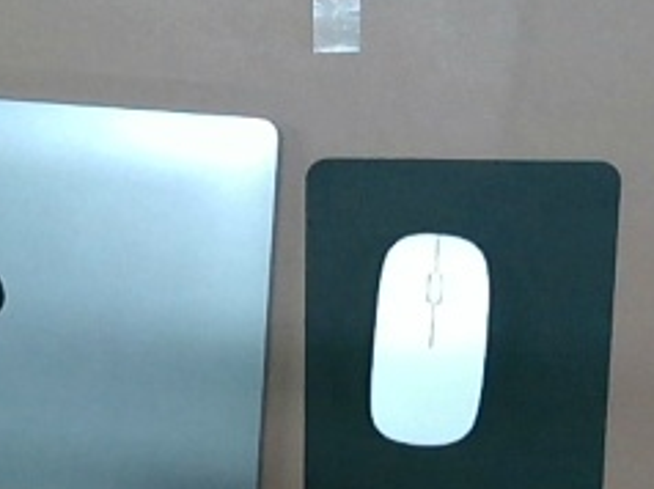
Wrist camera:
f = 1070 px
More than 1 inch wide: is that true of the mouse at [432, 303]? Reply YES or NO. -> YES
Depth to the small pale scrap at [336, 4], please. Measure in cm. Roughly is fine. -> 54 centimeters
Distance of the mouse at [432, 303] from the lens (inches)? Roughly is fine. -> 22 inches
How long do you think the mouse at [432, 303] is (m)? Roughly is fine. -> 0.11 meters
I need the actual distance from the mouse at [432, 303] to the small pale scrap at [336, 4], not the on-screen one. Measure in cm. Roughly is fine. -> 16 centimeters
